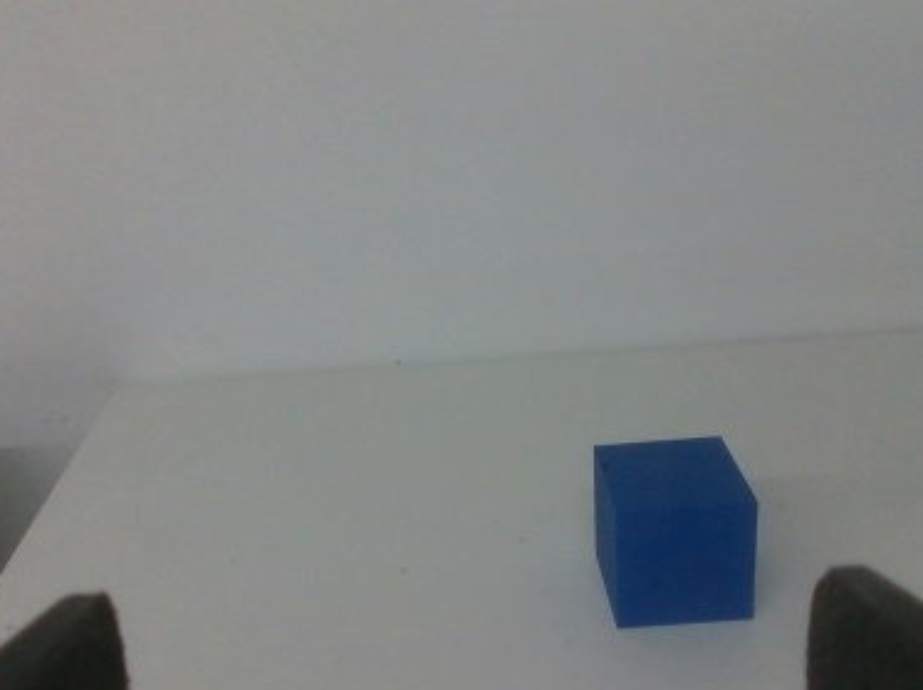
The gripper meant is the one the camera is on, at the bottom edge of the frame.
1. how far in front of the tool tip is the blue cube, along the approach
(Unit: inches) Roughly is fine.
approximately 10 inches
2. In which lateral direction, left or right, does the blue cube sit relative to the gripper?
right
